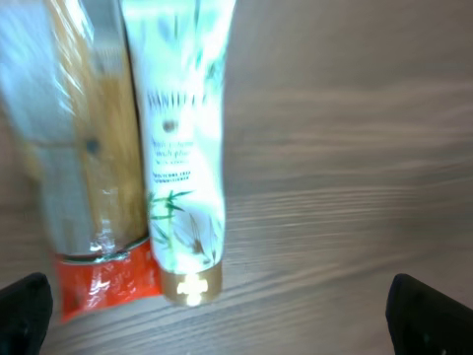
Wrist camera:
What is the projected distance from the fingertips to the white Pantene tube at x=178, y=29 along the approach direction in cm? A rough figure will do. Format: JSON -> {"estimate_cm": 15}
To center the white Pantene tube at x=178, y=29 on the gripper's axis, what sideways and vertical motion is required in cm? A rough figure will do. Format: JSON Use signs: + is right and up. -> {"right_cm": -2, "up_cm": 7}
